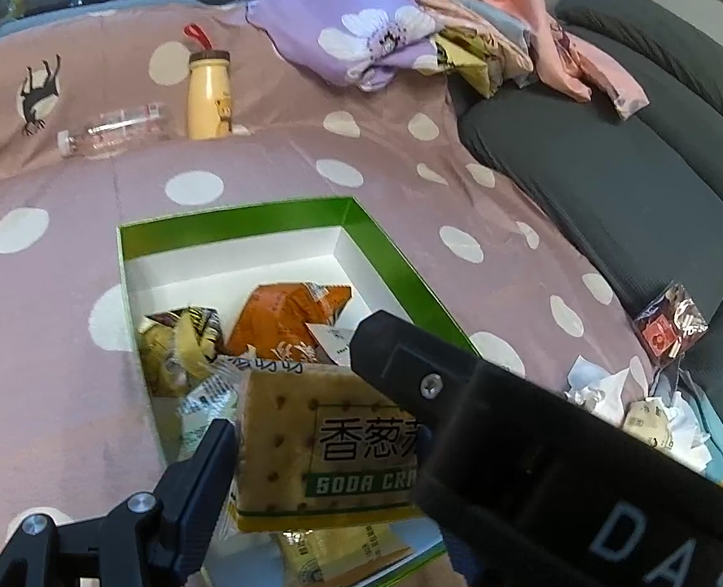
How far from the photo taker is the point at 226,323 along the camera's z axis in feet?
0.949

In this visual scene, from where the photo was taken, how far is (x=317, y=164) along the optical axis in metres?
0.508

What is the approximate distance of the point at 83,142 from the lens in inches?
15.60

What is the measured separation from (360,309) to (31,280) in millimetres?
305

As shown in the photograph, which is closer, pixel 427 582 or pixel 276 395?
pixel 276 395

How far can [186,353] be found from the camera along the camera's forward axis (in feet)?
0.679

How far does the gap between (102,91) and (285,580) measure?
1.960 ft

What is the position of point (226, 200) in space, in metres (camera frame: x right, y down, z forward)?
(-0.145, -0.103, 0.396)

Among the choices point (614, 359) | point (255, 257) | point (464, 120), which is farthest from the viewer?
point (464, 120)

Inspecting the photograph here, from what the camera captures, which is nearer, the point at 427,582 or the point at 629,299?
the point at 427,582

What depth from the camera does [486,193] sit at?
0.652 m

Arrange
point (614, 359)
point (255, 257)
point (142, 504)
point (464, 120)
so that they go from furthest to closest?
point (464, 120) → point (614, 359) → point (255, 257) → point (142, 504)

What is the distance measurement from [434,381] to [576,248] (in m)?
0.717

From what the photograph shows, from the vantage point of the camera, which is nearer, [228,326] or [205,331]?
[205,331]

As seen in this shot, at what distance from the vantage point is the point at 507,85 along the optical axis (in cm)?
73.9

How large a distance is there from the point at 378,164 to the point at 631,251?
484 mm

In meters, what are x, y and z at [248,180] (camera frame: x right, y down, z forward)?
(-0.133, -0.138, 0.435)

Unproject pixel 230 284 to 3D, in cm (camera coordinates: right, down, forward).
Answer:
(-11.1, -0.9, 31.7)

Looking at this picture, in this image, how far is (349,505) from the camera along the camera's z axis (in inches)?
4.13

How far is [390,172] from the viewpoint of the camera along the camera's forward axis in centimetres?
57.6

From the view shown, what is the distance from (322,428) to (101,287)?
0.890 ft

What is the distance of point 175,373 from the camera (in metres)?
0.213

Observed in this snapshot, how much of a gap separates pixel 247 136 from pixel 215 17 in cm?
22.7
